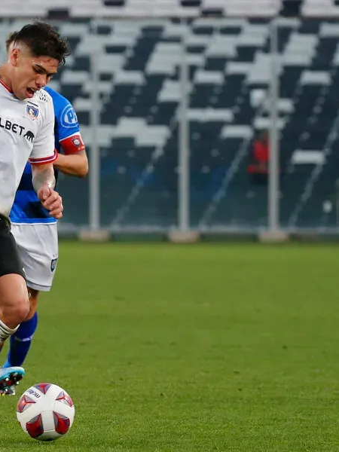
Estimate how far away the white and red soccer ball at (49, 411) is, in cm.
1146.9
